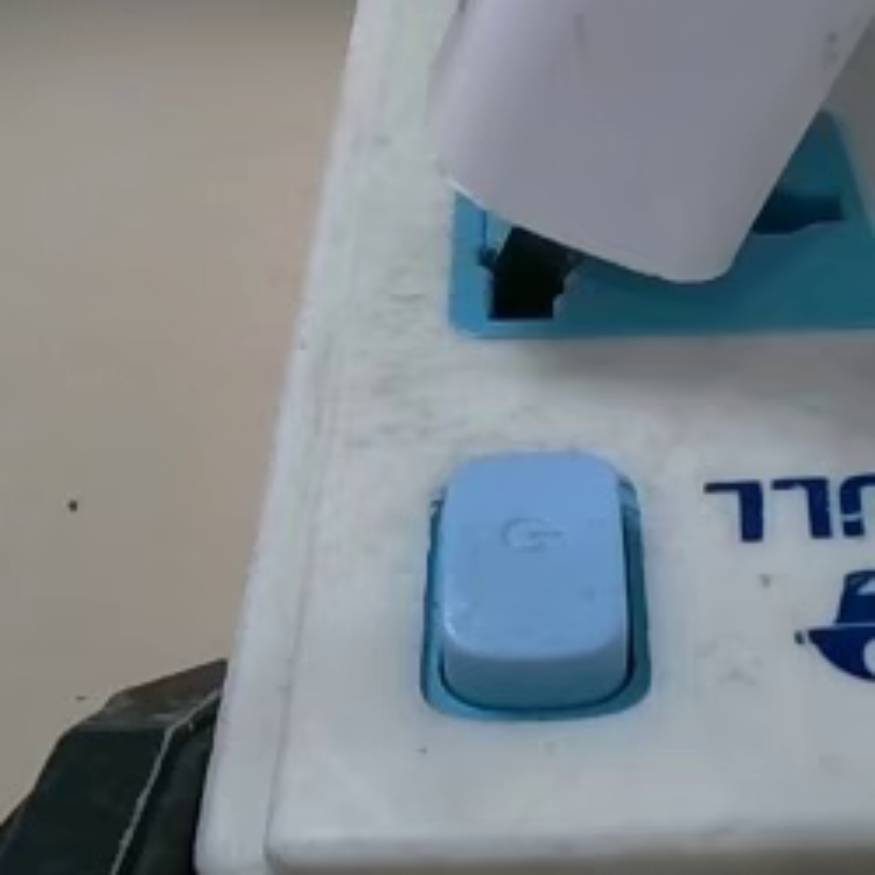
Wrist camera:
- Putting the power strip into the spot the switch currently occupies means moving it which way in the image, right or left?
- left
- Suppose the camera were aimed squarely at the power strip. Which way, left or right, should it pan to center the switch?
- left
